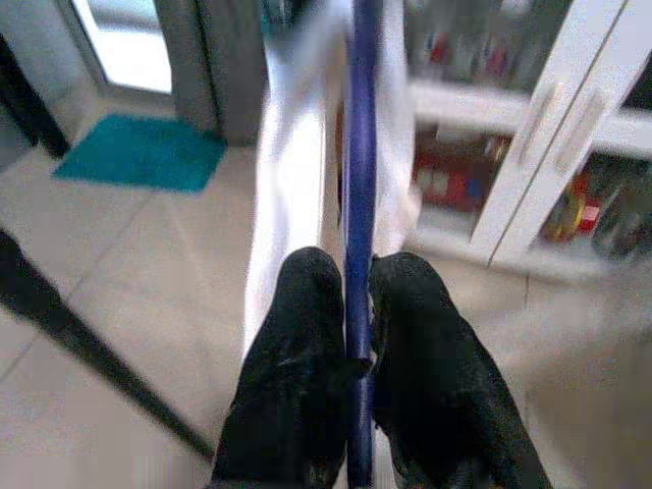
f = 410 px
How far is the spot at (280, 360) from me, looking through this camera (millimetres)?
The camera is 63 mm from the spot at (280, 360).

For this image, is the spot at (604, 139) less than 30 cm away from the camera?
no

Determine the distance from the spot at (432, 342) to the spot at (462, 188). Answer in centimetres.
roughly 91.4 cm

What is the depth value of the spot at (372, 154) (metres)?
Roughly 0.088 m.

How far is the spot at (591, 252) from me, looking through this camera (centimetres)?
About 88.7 cm.

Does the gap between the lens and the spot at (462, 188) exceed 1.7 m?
no

